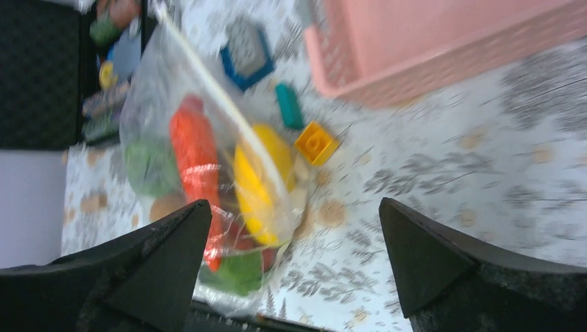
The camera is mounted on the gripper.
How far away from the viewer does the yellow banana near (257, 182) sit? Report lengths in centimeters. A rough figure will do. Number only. 24
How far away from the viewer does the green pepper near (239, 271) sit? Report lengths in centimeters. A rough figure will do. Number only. 26
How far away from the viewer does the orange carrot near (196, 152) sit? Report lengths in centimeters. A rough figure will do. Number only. 25
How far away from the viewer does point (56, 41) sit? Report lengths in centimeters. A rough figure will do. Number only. 57
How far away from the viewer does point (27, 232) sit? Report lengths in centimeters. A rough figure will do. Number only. 67
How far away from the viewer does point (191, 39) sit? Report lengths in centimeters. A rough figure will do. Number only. 45
